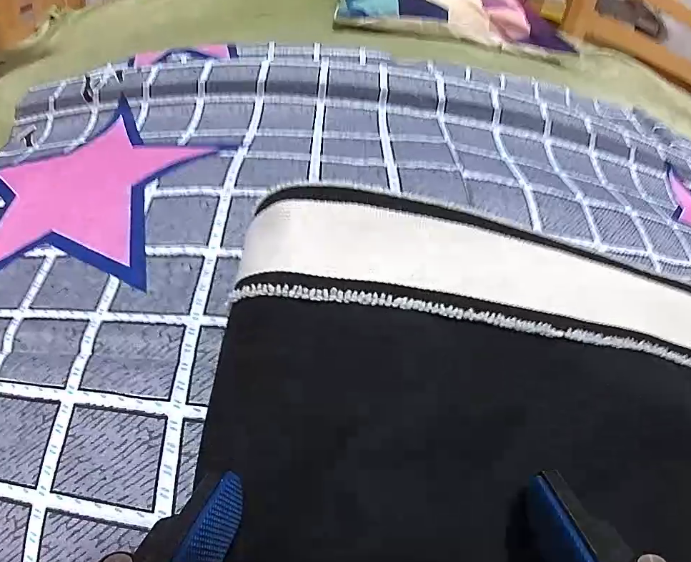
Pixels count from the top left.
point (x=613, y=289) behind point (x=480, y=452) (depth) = 35 millimeters
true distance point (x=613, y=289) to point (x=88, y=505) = 193 millimeters
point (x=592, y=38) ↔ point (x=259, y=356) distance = 1124 millimeters
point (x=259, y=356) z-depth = 124 millimeters
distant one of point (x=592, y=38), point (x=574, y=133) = point (x=592, y=38)
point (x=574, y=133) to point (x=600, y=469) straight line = 288 millimeters
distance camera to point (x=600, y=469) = 106 millimeters
